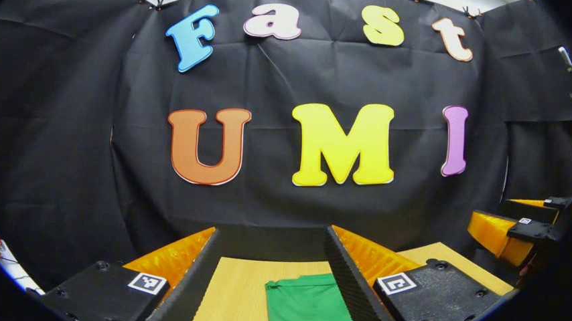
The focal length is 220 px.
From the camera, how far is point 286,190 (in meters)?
0.670

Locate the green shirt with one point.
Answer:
(306, 311)

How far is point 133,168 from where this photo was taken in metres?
0.622

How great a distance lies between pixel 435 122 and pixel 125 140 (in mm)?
1122

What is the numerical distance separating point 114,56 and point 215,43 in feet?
1.396

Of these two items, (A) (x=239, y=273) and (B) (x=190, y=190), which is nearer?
(A) (x=239, y=273)

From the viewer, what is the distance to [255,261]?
0.681 meters

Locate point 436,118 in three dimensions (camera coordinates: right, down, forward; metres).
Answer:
(0.553, -0.162, 0.629)

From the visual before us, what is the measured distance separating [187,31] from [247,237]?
3.021 ft

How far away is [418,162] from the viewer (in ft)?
2.126

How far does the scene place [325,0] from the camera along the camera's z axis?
63.0 centimetres

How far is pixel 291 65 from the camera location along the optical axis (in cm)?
64.9

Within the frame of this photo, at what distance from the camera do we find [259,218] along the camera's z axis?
0.678m

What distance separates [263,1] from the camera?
25.31 inches

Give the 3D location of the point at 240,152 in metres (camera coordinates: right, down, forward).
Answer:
(-0.146, -0.029, 0.671)

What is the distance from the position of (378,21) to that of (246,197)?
3.022 feet
